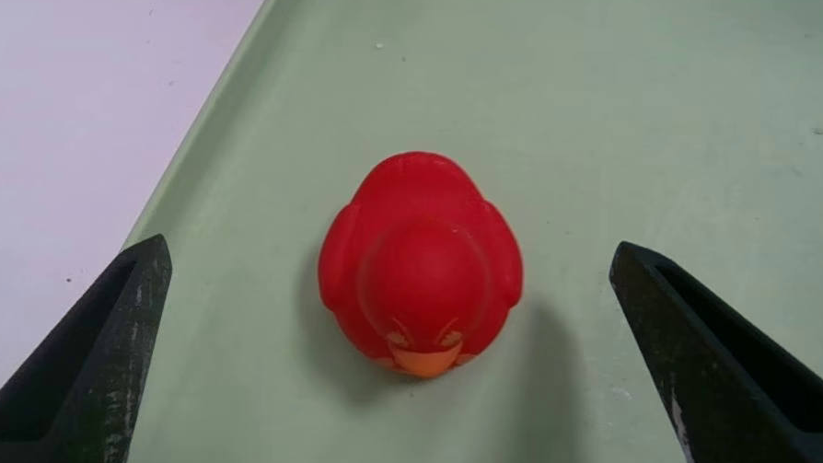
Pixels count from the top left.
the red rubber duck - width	4.4 centimetres.
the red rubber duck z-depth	11.0 centimetres.
